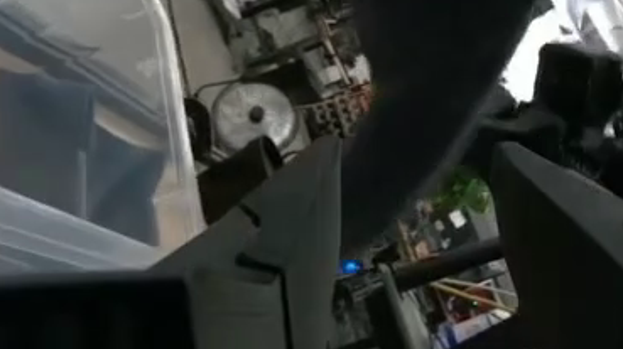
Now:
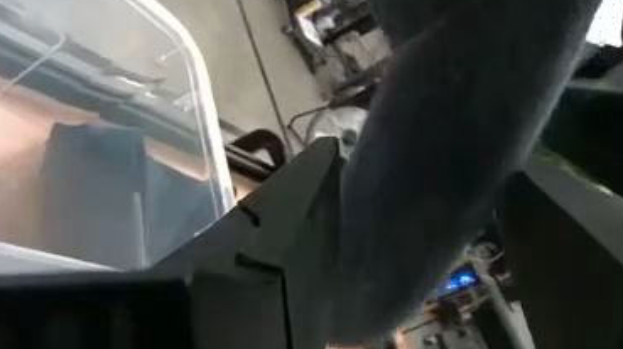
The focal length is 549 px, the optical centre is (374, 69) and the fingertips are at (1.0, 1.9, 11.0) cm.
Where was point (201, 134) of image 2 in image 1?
[165, 103]
